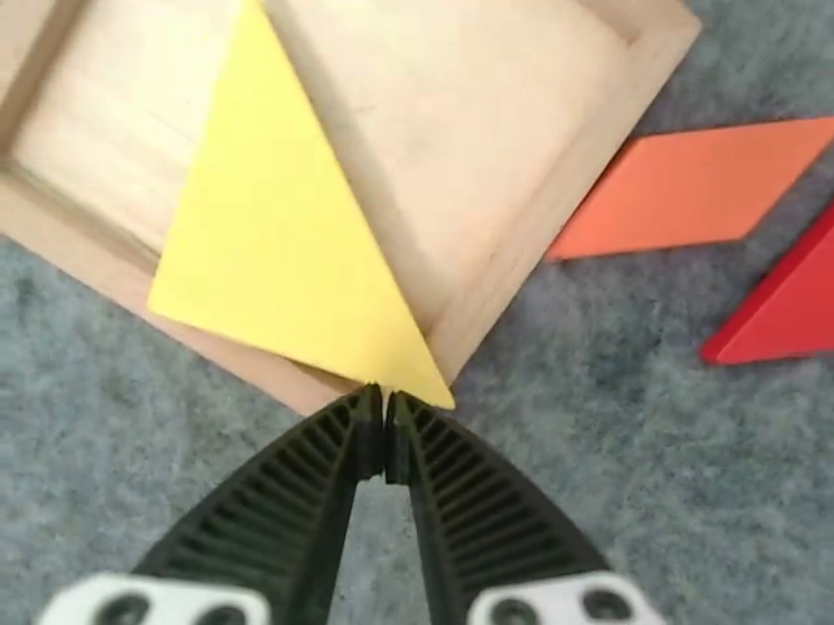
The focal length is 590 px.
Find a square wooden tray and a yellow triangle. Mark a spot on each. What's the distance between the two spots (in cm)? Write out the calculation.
Square wooden tray: pixel (560, 182), depth ≈ 13.0 cm
Yellow triangle: pixel (280, 249), depth ≈ 12.5 cm
Gap across the image ≈ 6.2 cm
Depth gap = 13.0 − 12.5 = 0.5 cm
Total distance = √(gap across the image² + depth gap²) = √(6.2² + 0.5²) = 6.2 cm
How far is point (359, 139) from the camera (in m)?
0.132
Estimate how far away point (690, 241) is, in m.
0.136
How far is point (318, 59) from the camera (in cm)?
12.9
